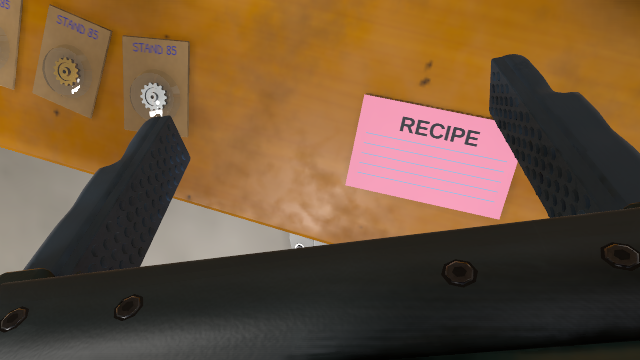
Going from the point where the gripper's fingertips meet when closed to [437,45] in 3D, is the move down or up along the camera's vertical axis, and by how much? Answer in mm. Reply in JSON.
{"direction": "up", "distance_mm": 78}

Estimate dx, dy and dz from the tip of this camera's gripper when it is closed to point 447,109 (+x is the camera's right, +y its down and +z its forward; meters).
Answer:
(0.097, -0.031, 0.179)

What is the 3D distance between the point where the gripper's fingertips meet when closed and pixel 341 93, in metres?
0.195

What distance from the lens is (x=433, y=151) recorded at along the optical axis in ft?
1.105

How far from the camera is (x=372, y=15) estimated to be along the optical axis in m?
0.322

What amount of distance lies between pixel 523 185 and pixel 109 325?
33.2 cm

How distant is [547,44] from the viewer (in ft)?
1.012

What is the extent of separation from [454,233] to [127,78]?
1.193ft

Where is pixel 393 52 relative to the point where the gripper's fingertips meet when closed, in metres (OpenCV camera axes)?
(0.054, -0.074, 0.175)

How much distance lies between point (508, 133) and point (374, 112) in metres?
0.212

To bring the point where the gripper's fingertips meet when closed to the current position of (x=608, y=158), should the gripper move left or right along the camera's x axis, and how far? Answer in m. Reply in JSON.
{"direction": "right", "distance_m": 0.057}

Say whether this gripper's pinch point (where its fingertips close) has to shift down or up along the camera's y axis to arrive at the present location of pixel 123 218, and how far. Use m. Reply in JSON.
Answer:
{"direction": "down", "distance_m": 0.035}

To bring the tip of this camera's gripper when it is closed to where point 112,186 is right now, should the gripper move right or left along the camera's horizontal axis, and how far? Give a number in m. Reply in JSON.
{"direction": "left", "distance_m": 0.061}

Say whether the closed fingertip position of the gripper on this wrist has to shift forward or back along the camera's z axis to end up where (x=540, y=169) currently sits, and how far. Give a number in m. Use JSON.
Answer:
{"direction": "back", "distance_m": 0.046}

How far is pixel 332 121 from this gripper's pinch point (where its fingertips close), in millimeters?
197

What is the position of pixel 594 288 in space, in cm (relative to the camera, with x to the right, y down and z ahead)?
(3.4, 1.4, 5.3)

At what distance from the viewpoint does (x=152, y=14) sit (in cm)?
34.8

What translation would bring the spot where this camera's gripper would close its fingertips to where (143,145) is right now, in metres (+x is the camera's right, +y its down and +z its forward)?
(-0.060, 0.013, -0.013)

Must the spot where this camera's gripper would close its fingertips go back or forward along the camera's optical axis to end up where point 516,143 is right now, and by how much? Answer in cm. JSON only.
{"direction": "back", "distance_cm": 3.0}

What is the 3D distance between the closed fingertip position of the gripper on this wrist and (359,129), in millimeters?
194
